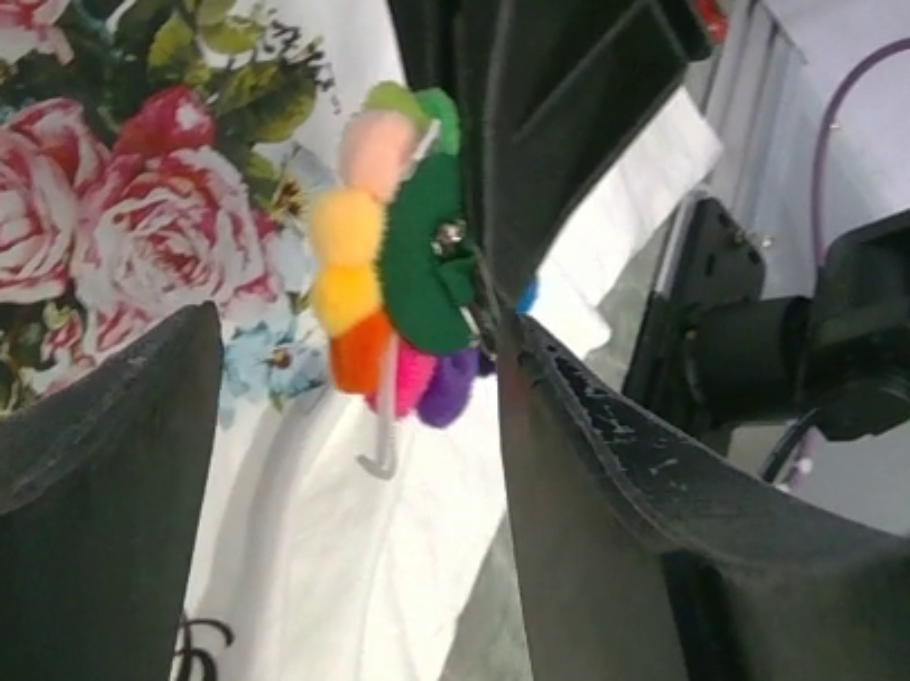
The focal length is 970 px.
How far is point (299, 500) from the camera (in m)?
0.338
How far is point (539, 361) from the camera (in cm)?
11.6
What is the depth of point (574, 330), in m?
0.443
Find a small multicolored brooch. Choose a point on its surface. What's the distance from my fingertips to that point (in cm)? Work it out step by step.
Where the fingertips would meet: pixel (356, 330), depth ≈ 14.9 cm
Small multicolored brooch: pixel (395, 287), depth ≈ 19.3 cm
Forward = object depth − fingertip depth = 19.3 − 14.9 = 4.4 cm
Right of the fingertips ≈ 0.6 cm
Down from the fingertips ≈ -0.3 cm
Straight-line distance = √(forward² + right² + down²) = √(4.4² + 0.6² + (-0.3)²) = 4.5 cm
